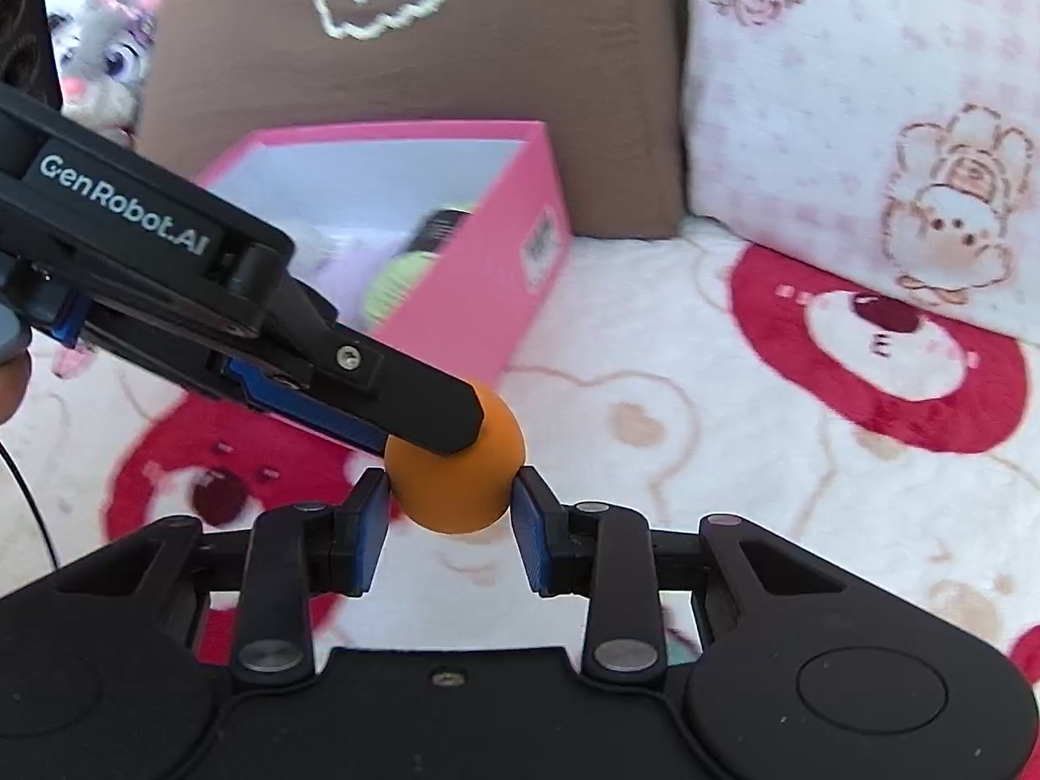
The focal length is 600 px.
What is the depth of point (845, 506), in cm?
24.3
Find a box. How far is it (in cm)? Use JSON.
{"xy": [355, 186], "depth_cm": 49.3}
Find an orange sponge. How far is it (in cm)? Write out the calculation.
Location: (462, 492)
Opposite edges: (401, 508), (518, 428)
Span in pixels = sqrt((518 - 401)^2 + (508 - 428)^2) = 142 px
True span ≈ 3.4 cm
Distance = focal length * true span / span in pixels = 600 * 3.4 / 142 = 14.4 cm
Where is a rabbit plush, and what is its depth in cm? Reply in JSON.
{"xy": [104, 44], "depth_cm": 61.5}
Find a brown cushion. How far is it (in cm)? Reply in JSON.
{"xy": [557, 18], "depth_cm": 34.1}
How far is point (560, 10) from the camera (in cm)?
33.8
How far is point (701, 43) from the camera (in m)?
0.327
